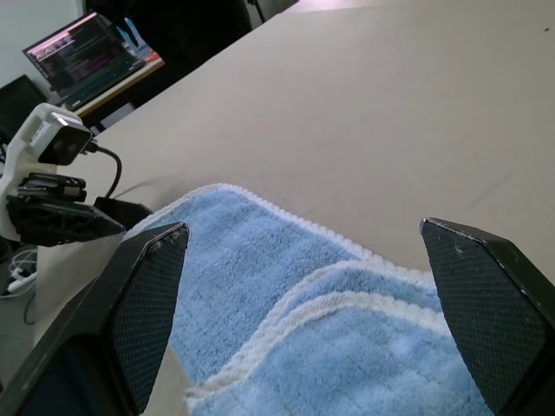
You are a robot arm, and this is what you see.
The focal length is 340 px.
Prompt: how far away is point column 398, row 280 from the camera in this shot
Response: 5.9in.

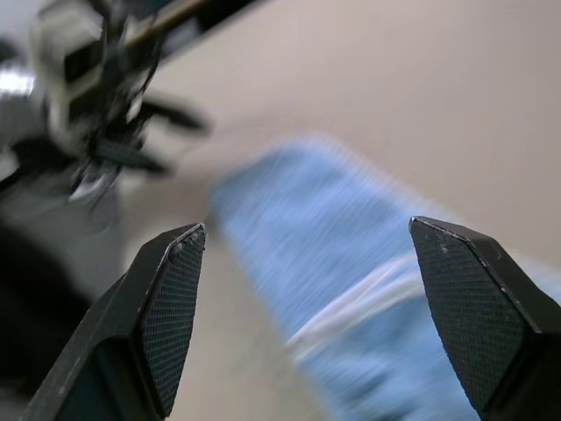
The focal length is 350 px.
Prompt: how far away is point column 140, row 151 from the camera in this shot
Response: 10.7in.

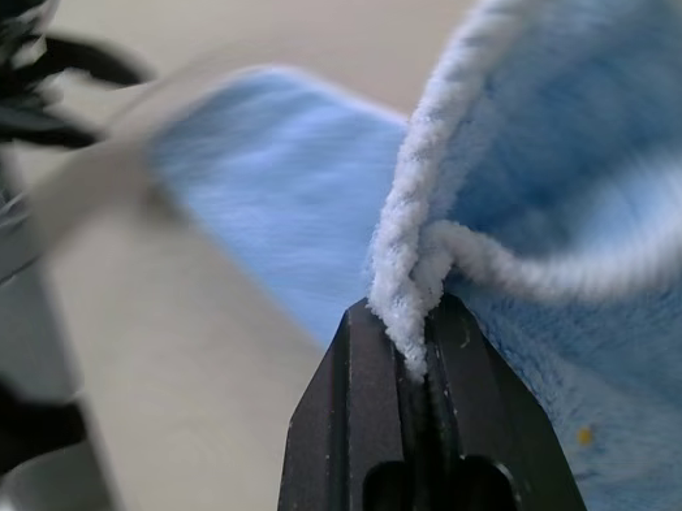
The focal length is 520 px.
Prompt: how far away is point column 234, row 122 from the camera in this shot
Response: 11.9in.

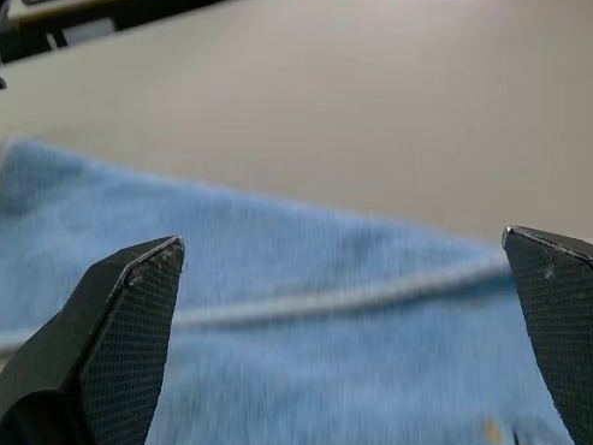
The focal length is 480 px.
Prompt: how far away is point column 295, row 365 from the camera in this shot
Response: 7.4in.

